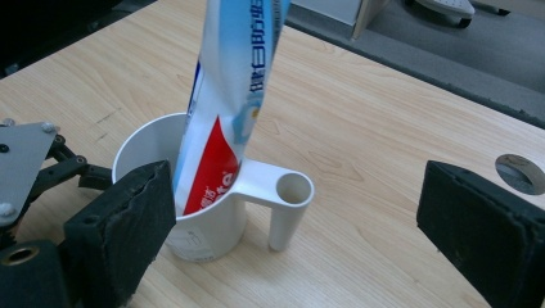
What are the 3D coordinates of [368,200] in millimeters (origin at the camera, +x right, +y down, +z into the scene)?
(91, 45, 263)

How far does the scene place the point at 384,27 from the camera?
5.296 feet

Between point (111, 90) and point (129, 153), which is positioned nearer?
point (129, 153)

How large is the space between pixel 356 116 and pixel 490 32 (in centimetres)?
188.4

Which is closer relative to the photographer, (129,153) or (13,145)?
(13,145)

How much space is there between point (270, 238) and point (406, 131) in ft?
0.673

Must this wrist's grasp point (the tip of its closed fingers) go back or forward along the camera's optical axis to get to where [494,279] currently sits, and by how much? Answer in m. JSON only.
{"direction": "back", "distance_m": 0.047}

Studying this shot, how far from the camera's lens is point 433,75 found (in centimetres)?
138.1

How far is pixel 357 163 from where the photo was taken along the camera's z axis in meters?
0.288

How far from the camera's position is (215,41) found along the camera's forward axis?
4.88 inches

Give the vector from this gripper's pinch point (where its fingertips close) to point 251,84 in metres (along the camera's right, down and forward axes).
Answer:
(-0.019, -0.040, 0.020)

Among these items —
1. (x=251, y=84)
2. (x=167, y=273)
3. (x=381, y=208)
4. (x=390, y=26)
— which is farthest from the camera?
(x=390, y=26)

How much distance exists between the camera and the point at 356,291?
8.47 inches

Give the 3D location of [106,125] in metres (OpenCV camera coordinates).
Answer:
(-0.182, -0.031, 0.305)

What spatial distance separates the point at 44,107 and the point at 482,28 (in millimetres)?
2136

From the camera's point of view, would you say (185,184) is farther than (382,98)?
No

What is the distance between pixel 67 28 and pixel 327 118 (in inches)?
58.97

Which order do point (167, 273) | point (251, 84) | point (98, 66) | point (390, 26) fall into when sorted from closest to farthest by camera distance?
point (251, 84), point (167, 273), point (98, 66), point (390, 26)

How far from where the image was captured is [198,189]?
16.6 centimetres

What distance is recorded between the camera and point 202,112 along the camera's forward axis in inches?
5.86

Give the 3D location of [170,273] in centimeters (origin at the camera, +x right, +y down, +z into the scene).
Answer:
(-8.0, 9.4, 21.8)

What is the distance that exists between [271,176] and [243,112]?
0.042 meters

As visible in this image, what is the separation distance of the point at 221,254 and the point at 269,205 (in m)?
0.089

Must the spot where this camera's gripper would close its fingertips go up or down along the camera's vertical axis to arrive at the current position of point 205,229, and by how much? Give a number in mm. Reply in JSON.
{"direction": "down", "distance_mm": 38}

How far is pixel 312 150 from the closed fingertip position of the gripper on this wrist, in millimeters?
186

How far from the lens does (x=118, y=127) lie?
303mm

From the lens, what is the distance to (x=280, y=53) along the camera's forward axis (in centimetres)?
39.4
